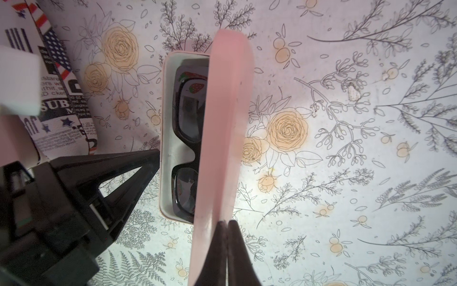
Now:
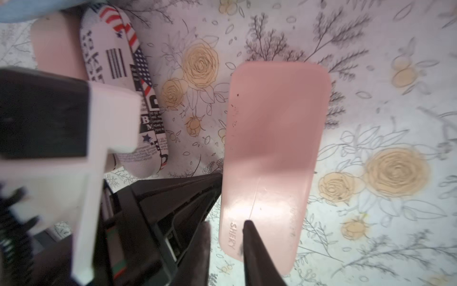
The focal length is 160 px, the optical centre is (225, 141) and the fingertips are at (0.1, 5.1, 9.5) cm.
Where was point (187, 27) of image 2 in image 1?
[103, 10]
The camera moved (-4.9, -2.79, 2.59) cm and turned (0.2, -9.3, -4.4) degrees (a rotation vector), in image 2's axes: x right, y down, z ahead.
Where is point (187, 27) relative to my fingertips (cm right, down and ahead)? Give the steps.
Same point in image 1: (103, 10)
Lens distortion: small
Corrected for the turn = (103, 10) rotated by (-0.2, 9.3, 4.4) degrees = (149, 16)
Disparity in x = 149 - 187 = -38 px
Pixels from centre = 149 - 225 = -76 px
Depth = (focal length * move right - pixels from centre * move ahead) / disparity = (160 * (-4.9) - (-76) * 2.59) / (-38) = (-784 - (-196.84)) / (-38) = -587.16 / (-38) = 15.5 cm
Right of the camera: about -3.7 cm
Down from the camera: about -10.3 cm
From the fingertips = (right, down, depth) - fingertips = (-3.7, -10.3, 15.5) - (0.1, 5.1, 9.5) = (-3.8, -15.4, 6.0) cm
Would the fingertips close on that exact spot? no
